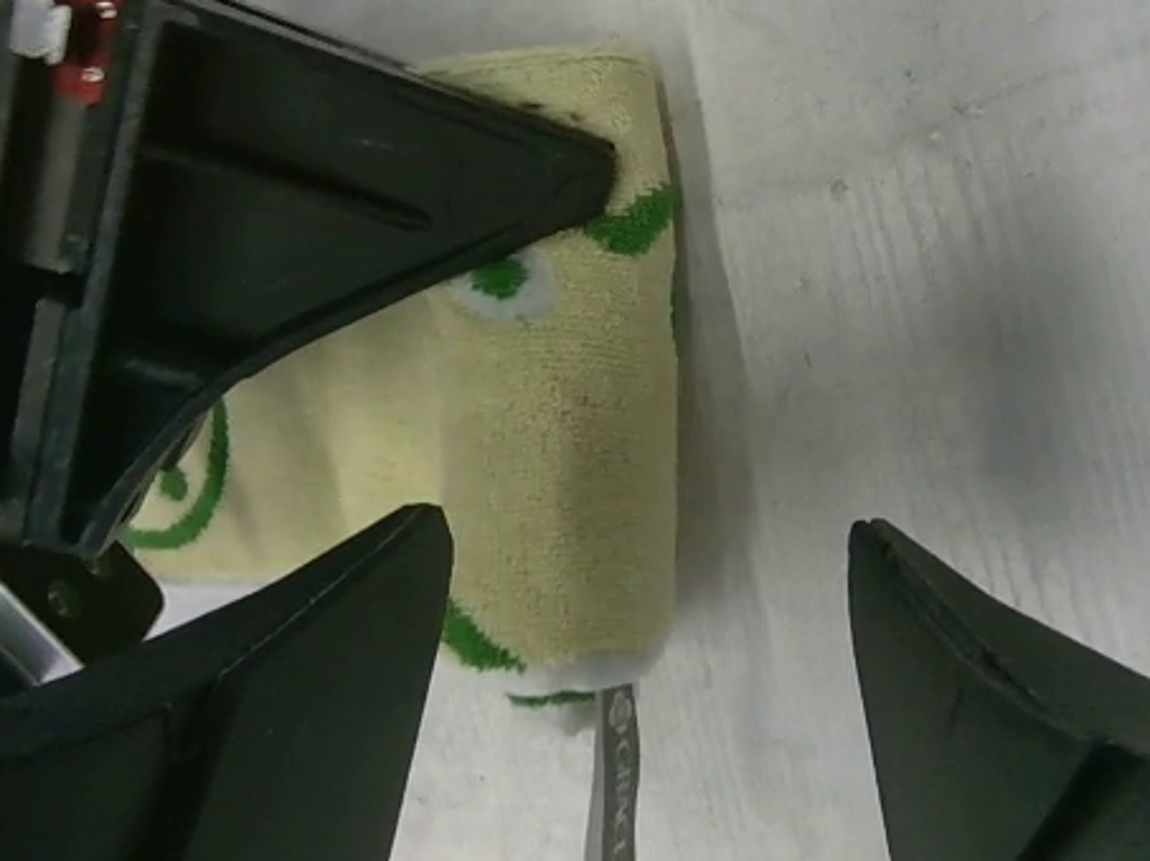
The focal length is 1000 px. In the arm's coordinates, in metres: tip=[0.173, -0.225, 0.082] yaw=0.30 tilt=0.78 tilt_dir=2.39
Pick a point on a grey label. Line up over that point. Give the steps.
Grey label: at (613, 829)
Going straight down, the gripper lands at: (810, 436)
Gap right in the image ≈ -0.039 m
Gap up in the image ≈ -0.096 m
Image right, in the arm's axes = (cos(yaw), sin(yaw)) = (cos(0.30), sin(0.30)) = (0.955, 0.296)
Image up, in the arm's axes = (-sin(yaw), cos(yaw)) = (-0.296, 0.955)
Move = gap right · image right + gap up · image up = -0.039 · (0.955, 0.296) + (-0.096) · (-0.296, 0.955) = (-0.009, -0.103) m
New position = tip + move = (0.173, -0.225) + (-0.009, -0.103) = (0.164, -0.328) m
Distance to move = √((-0.009)² + (-0.103)²) = 0.103 m
Lined up before moving (within 0.02 m)? 0.103 ≥ 0.02, so no
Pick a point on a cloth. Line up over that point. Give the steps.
Cloth: at (506, 397)
Going straight down, the gripper lands at: (810, 436)
Gap right in the image ≈ -0.044 m
Gap up in the image ≈ 0.013 m
Image right, in the arm's axes = (cos(yaw), sin(yaw)) = (cos(0.30), sin(0.30)) = (0.955, 0.296)
Image up, in the arm's axes = (-sin(yaw), cos(yaw)) = (-0.296, 0.955)
Move = gap right · image right + gap up · image up = -0.044 · (0.955, 0.296) + 0.013 · (-0.296, 0.955) = (-0.046, -0.001) m
New position = tip + move = (0.173, -0.225) + (-0.046, -0.001) = (0.127, -0.226) m
Distance to move = √((-0.046)² + (-0.001)²) = 0.046 m
Lined up before moving (within 0.02 m)? 0.046 ≥ 0.02, so no
